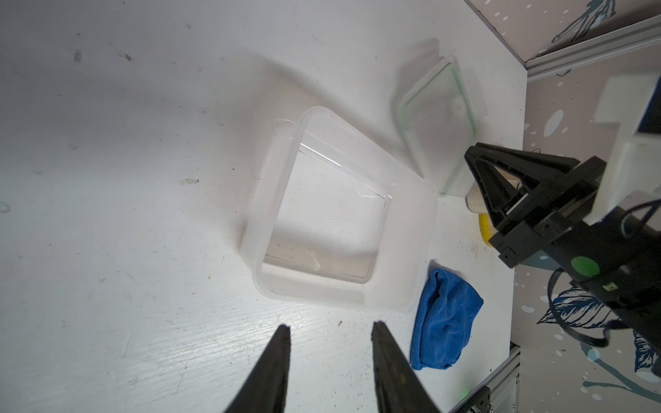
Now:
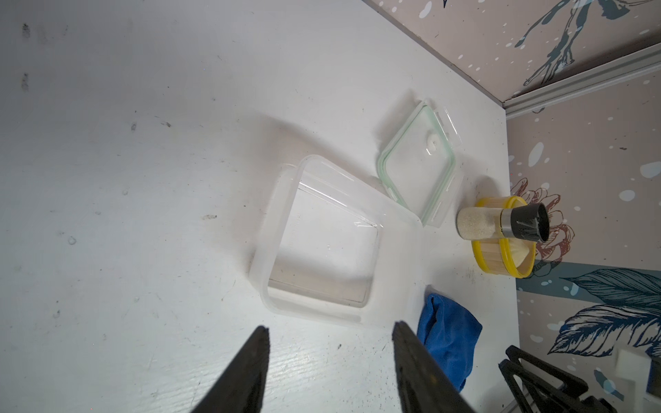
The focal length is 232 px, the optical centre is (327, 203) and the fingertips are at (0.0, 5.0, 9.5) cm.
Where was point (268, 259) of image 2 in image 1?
[264, 232]
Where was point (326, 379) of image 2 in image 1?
[325, 356]
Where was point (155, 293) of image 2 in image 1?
[125, 271]
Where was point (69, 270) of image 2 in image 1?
[5, 245]
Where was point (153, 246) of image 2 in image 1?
[118, 216]
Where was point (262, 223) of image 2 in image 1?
[255, 190]
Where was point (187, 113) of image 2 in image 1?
[154, 42]
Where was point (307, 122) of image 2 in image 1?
[310, 68]
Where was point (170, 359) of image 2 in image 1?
[149, 344]
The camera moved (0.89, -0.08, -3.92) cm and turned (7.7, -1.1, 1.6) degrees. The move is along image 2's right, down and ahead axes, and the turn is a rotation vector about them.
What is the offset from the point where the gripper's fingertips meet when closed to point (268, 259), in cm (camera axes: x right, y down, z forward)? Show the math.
Match in image 1: (264, 232)
Lens distortion: small, but non-square pixels can throw off triangulation
Depth ≈ 19.3 cm
Right of the camera ≈ -4.9 cm
Down from the camera ≈ 4.4 cm
From the fingertips = (right, down, depth) - fingertips = (-4.9, 4.4, 19.3) - (0.0, 5.0, 9.5) = (-4.9, -0.6, 9.8) cm
If I closed now, would that point be between the fingertips? no
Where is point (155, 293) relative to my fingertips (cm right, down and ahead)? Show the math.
Match in image 1: (125, 271)
Lens distortion: small
Without the rotation = (125, 271) rotated by (-7.7, 1.1, -1.6) degrees = (125, 311)
Parallax in x = 125 - 155 = -30 px
Pixels from centre = 125 - 327 = -202 px
Depth = (focal length × move right - pixels from centre × move ahead) / parallax = (232 × 0.89 - (-202) × (-3.92)) / (-30) = (206.48 - 791.84) / (-30) = -585.36 / (-30) = 19.5 cm
Right of the camera ≈ -14.6 cm
Down from the camera ≈ 7.1 cm
From the fingertips = (right, down, depth) - fingertips = (-14.6, 7.1, 19.5) - (0.0, 5.0, 9.5) = (-14.6, 2.1, 10.0) cm
If I closed now, would that point be between the fingertips? no
